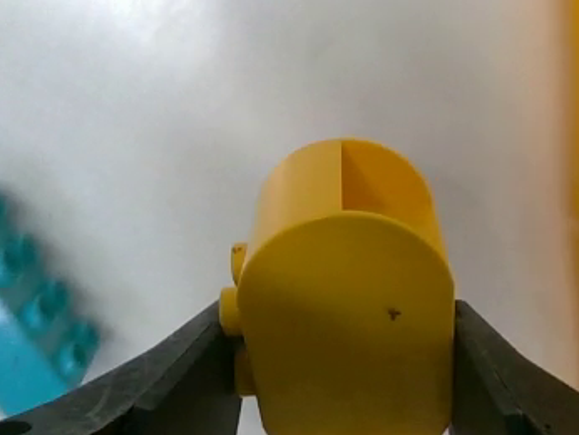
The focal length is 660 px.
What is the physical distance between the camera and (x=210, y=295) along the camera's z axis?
0.22 meters

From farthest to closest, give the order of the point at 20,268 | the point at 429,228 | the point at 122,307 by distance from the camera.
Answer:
the point at 122,307 → the point at 20,268 → the point at 429,228

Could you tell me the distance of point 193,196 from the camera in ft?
0.68

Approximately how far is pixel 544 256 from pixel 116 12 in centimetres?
15.6

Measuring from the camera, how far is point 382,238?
111 mm

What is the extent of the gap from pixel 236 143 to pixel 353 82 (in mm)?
40

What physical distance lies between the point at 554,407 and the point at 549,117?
0.479 feet

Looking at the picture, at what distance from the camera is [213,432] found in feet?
0.39

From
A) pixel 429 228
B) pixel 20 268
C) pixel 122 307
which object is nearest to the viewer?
pixel 429 228

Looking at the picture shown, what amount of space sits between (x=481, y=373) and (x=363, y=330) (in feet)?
0.10

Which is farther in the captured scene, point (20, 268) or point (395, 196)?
point (20, 268)

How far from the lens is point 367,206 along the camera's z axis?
0.12 metres

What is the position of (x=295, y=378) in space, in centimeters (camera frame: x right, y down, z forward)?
(0.1, 3.1, 12.7)

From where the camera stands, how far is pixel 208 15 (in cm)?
19.5

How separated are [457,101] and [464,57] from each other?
0.53 inches

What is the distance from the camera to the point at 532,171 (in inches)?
8.28

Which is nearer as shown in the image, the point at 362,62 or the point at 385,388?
the point at 385,388

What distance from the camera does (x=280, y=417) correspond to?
133 mm

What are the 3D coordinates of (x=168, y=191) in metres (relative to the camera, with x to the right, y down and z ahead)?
(-0.037, -0.008, 0.207)

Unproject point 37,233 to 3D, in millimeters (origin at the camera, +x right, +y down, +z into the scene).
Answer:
(-76, 5, 209)

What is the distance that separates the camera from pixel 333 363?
125 mm

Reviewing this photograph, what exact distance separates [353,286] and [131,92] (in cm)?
11.2

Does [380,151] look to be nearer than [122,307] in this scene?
Yes
